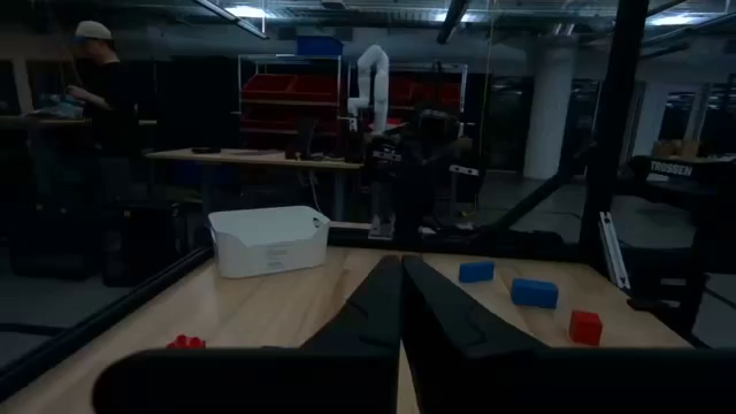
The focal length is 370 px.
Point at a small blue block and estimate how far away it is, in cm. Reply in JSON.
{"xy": [533, 292], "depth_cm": 54.8}
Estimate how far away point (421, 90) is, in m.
3.905
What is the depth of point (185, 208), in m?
2.455
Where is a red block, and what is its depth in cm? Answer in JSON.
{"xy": [587, 326], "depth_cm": 45.7}
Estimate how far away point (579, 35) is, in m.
4.530
